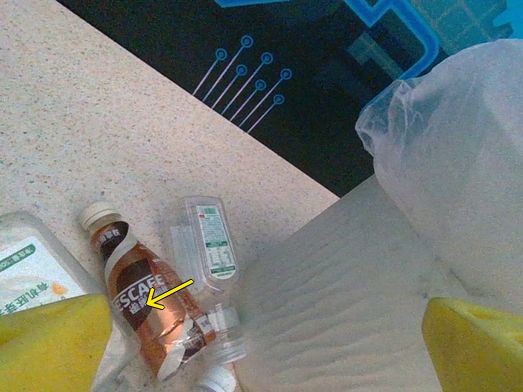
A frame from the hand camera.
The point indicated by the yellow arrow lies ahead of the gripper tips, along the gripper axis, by 11.6 cm.
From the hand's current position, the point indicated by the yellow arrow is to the left.
